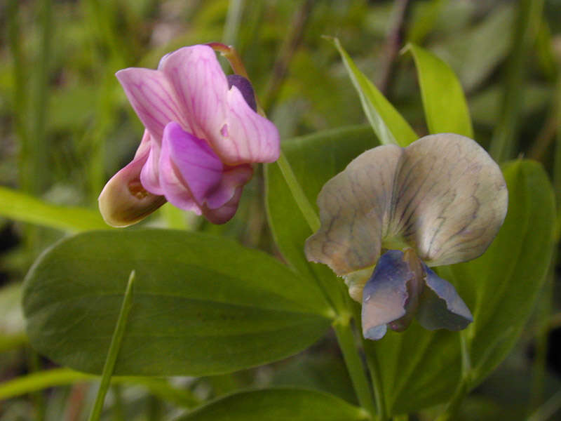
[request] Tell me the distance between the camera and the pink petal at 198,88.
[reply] 8.0 centimetres
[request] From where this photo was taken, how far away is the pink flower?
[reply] 8.0 centimetres
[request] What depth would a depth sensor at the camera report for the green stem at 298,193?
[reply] 8.3 centimetres
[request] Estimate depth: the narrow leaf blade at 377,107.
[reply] 8.8 centimetres
